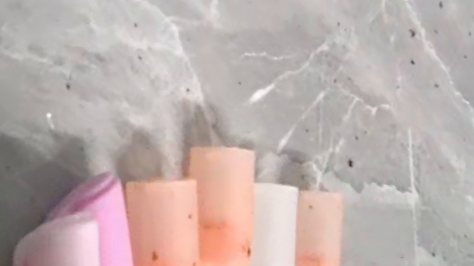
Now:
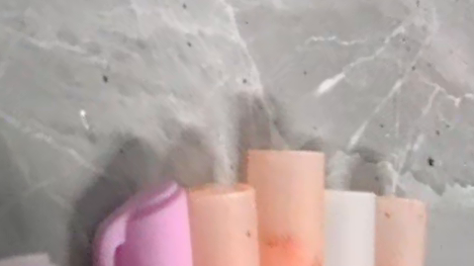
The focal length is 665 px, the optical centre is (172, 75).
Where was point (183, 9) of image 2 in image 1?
[134, 27]
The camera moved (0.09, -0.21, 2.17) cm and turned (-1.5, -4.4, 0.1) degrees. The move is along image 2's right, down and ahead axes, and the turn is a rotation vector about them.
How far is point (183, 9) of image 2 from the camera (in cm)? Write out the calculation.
Match in image 1: (134, 27)
Lens distortion: small
Corrected for the turn = (134, 27) rotated by (1.5, 4.4, -0.1) degrees = (185, 10)
Shift in x = 185 - 183 = 2 px, too small to triangulate
Estimated depth ≈ 12.9 cm
